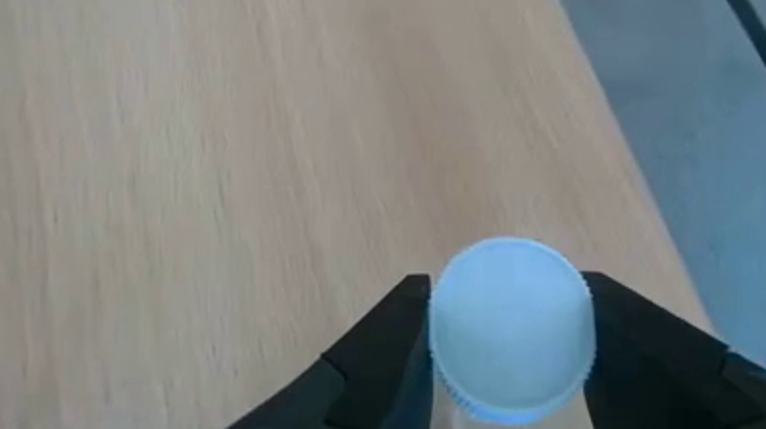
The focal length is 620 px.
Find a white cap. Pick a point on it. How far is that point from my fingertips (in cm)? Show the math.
Where the fingertips would meet: at (511, 299), depth ≈ 10.9 cm
White cap: at (510, 314), depth ≈ 9.6 cm
Ahead = object depth − fingertip depth = 9.6 − 10.9 = -1.3 cm
Right of the fingertips ≈ -0.1 cm
Down from the fingertips ≈ 0.0 cm
Total distance = √(ahead² + right² + down²) = √((-1.3)² + (-0.1)² + 0.0²) = 1.3 cm
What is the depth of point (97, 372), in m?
0.14
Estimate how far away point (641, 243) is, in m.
0.19
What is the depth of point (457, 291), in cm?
9.7
